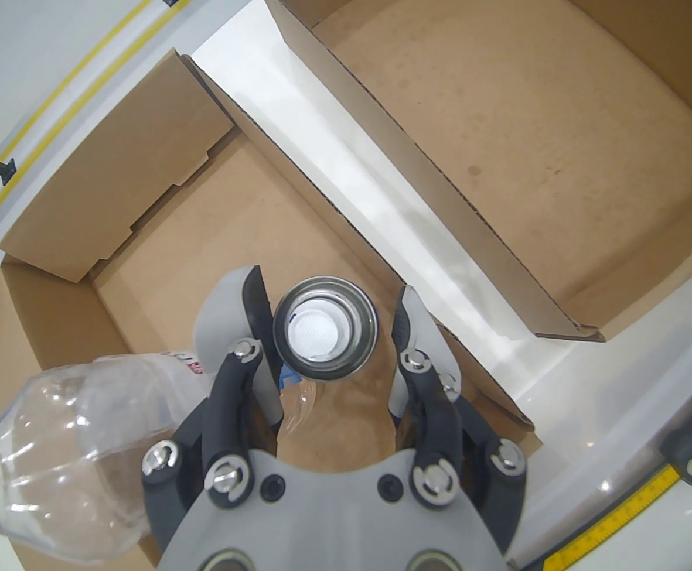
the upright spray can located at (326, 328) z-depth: 0.099m
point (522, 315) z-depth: 0.183m
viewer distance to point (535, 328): 0.178m
